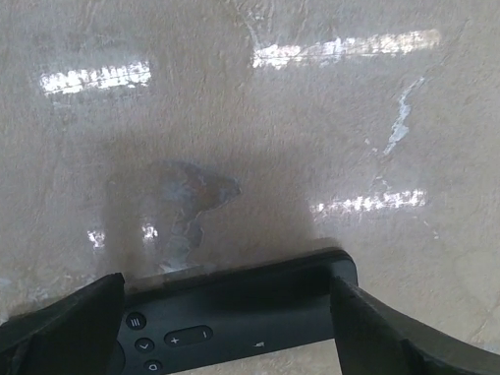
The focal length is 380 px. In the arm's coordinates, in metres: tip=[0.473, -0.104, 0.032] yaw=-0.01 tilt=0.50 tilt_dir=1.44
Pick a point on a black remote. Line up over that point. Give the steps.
Black remote: at (208, 319)
Where the gripper would land: (225, 277)
Error right in the picture ≈ -0.008 m
Error up in the picture ≈ -0.018 m
Picture right, in the arm's axes = (cos(yaw), sin(yaw)) = (cos(-0.01), sin(-0.01)) = (1.000, -0.010)
Picture up, in the arm's axes = (-sin(yaw), cos(yaw)) = (0.010, 1.000)
Move = error right × picture right + error up × picture up = -0.008 × (1.000, -0.010) + (-0.018) × (0.010, 1.000) = (-0.008, -0.018) m
Target = tip + move = (0.473, -0.104) + (-0.008, -0.018) = (0.465, -0.122) m
Length of the move = √((-0.008)² + (-0.018)²) = 0.01970 m
Already lined up (within 0.02 m)? 0.01970 < 0.02, so yes
